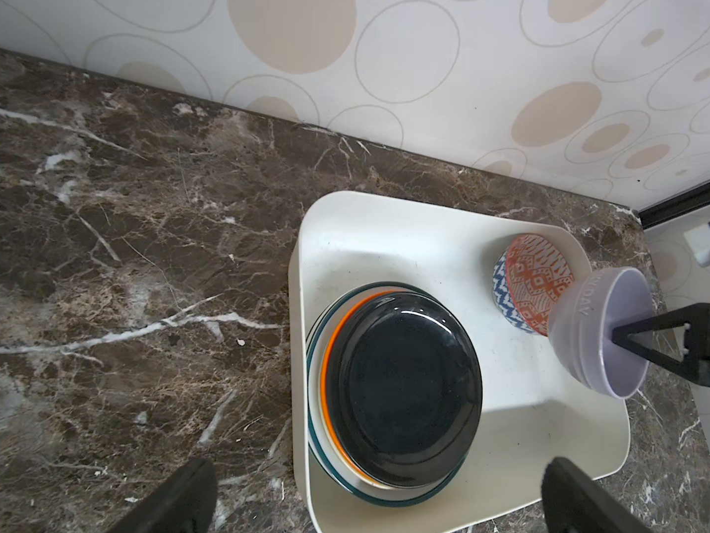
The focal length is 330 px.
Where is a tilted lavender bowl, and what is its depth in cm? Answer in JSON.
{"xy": [591, 346], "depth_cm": 29.3}
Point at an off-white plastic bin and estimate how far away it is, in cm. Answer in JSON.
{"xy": [473, 517], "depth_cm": 26.3}
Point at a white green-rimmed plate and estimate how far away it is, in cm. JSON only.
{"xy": [318, 443], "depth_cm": 25.4}
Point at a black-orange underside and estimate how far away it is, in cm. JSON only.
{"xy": [403, 388], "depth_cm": 29.4}
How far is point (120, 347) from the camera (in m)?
0.249
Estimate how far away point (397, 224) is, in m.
0.340
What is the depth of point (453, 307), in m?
0.394
